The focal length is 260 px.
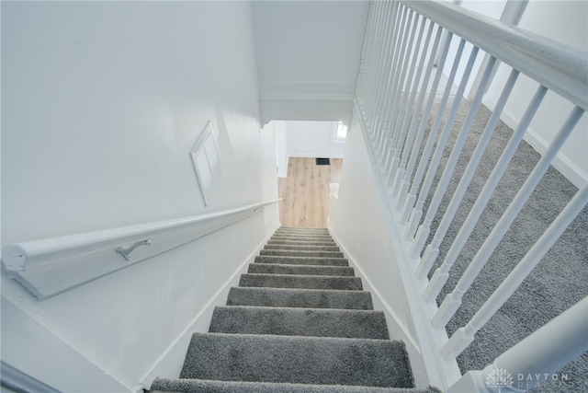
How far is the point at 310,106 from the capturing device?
3.34 meters

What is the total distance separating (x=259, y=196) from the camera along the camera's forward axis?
3297 millimetres

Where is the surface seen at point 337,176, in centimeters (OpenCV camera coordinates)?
(111, -52, 667)

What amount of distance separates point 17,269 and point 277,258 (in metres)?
2.39

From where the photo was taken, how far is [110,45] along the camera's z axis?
70 cm

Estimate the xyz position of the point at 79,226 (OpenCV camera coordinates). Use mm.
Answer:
(-510, 72, 621)

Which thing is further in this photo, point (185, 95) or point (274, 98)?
point (274, 98)

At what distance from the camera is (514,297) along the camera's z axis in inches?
44.3

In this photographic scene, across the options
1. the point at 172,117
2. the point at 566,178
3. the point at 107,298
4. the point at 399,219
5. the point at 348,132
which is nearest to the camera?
the point at 107,298

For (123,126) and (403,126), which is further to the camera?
(403,126)

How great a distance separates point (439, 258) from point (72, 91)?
1.48 metres

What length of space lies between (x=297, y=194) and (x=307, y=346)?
5.22 metres

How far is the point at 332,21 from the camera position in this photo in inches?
105

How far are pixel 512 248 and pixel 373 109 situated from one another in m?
1.31

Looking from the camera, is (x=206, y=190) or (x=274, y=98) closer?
(x=206, y=190)

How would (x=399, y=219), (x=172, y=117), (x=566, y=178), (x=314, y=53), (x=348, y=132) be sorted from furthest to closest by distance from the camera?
(x=348, y=132) > (x=314, y=53) > (x=566, y=178) > (x=399, y=219) > (x=172, y=117)

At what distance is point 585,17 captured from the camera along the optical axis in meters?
1.56

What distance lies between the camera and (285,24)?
2.71 metres

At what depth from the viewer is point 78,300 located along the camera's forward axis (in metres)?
0.63

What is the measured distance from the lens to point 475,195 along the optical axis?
1.63 m

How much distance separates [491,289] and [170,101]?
156 cm

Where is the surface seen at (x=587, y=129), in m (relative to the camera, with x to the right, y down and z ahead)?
(1.78, -0.41, 1.59)

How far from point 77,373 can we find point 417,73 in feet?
5.20
